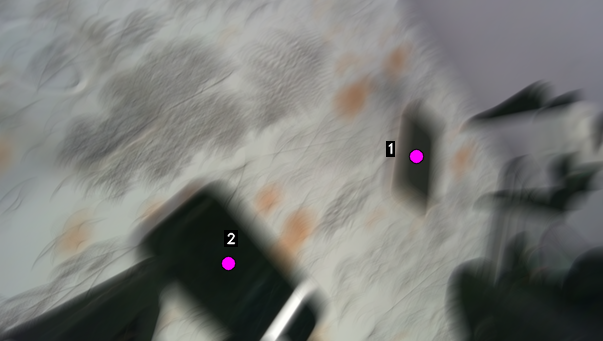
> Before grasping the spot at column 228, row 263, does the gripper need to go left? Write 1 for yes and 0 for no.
1
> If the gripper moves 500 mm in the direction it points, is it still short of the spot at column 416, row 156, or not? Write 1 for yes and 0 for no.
0
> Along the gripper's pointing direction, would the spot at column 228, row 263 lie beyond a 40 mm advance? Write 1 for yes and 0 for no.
1
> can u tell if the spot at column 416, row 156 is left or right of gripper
right
